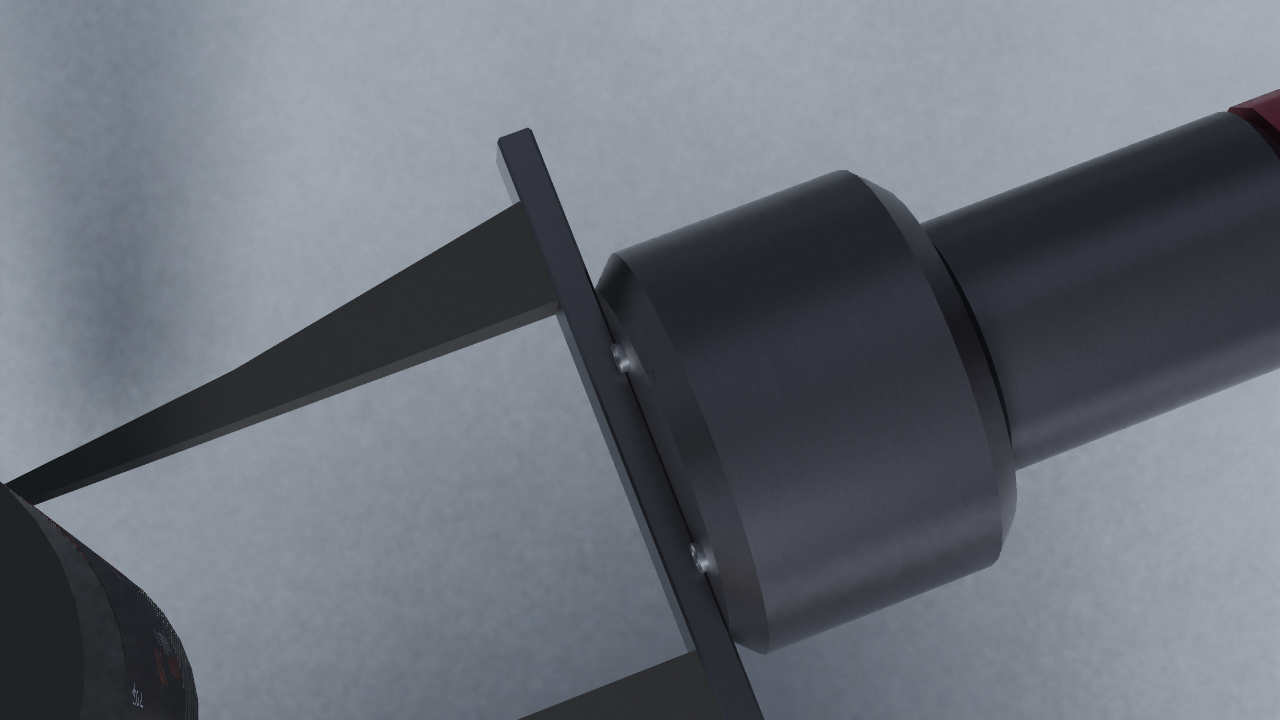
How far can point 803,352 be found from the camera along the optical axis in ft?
1.311

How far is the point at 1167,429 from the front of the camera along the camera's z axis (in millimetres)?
602

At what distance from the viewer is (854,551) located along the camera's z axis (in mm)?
406

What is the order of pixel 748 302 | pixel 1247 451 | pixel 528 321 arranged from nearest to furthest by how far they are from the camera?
pixel 748 302 → pixel 528 321 → pixel 1247 451

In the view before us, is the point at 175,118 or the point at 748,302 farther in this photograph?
the point at 175,118

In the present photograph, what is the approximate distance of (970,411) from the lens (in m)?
0.402

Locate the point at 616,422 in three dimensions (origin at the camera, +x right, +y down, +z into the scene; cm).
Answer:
(-0.4, 1.0, 42.3)

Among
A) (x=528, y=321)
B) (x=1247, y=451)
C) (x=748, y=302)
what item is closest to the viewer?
(x=748, y=302)

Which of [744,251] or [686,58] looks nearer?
[744,251]

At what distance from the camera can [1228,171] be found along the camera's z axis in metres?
0.424

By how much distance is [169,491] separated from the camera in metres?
0.601

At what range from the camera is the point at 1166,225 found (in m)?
0.420

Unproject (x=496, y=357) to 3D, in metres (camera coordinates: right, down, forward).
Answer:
(-0.033, -0.001, 0.604)

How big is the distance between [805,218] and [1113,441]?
0.683ft

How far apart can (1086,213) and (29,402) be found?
0.913 ft

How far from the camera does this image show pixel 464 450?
0.602 m

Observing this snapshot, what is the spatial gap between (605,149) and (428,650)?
121mm

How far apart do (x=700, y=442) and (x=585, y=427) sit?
20.6 cm

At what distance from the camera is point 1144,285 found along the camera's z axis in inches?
16.46

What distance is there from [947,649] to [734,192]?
114 millimetres

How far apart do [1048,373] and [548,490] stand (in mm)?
204

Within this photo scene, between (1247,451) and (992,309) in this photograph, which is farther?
(1247,451)

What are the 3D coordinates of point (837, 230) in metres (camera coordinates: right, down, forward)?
(0.031, -0.020, 0.410)
